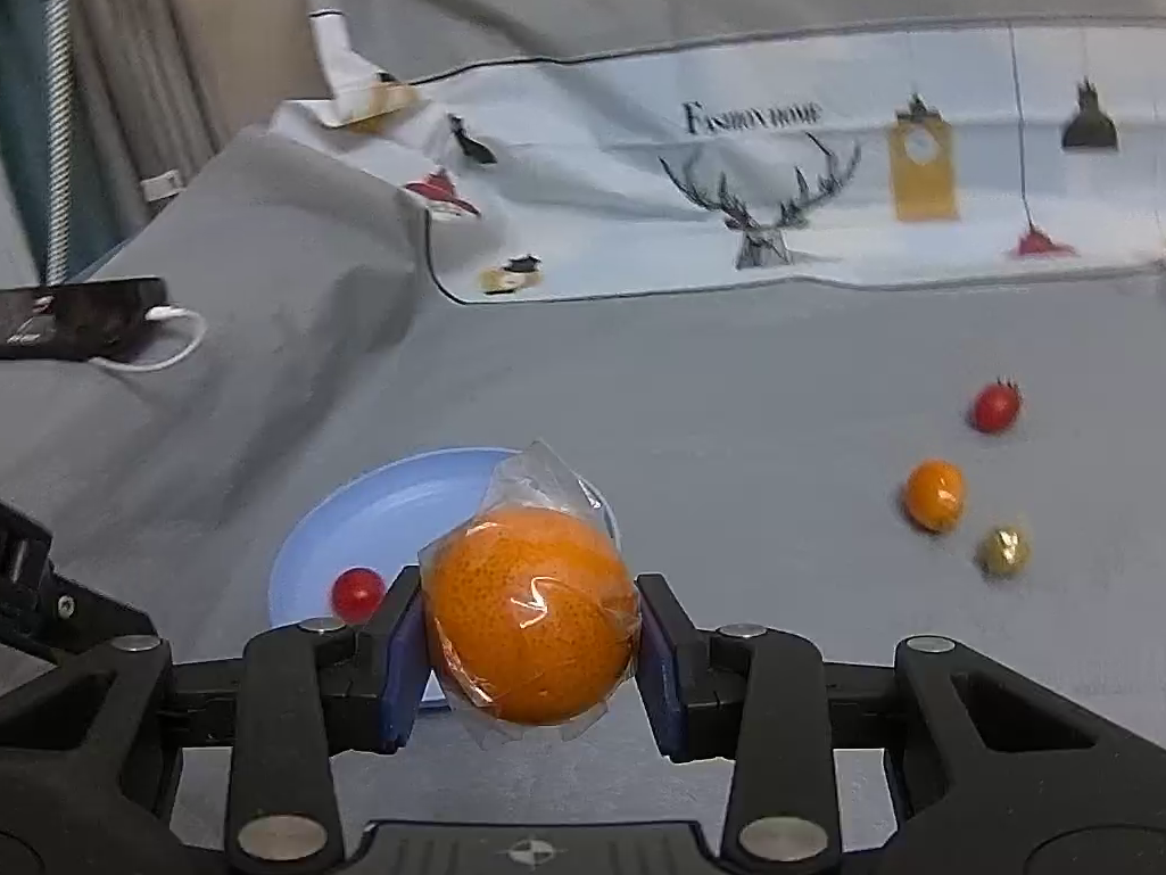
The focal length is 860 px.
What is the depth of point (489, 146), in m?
0.786
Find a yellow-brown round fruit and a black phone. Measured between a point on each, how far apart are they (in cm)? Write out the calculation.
Yellow-brown round fruit: pixel (532, 601), depth ≈ 11.7 cm
Black phone: pixel (90, 319), depth ≈ 46.7 cm
Difference across the image ≈ 28.0 cm
Depth difference = 46.7 - 11.7 = 35.0 cm
Distance = √(difference across the image² + depth difference²) = √(28.0² + 35.0²) = 44.8 cm
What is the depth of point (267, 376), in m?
0.541
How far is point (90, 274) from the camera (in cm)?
53.7
